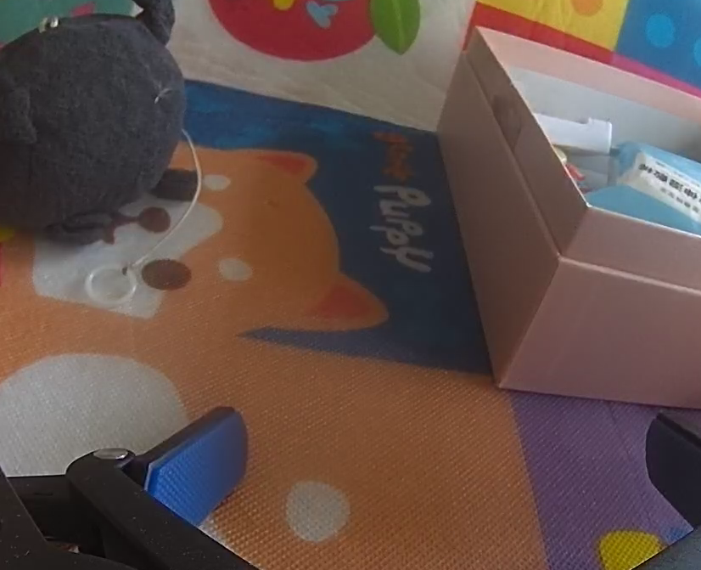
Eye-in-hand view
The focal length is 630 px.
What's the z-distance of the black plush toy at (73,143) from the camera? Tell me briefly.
I'd estimate 0.184 meters.

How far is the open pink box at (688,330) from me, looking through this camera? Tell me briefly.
Maybe 0.183 meters.

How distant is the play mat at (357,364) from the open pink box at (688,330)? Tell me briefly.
approx 0.107 meters

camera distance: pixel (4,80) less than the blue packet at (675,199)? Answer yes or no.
Yes

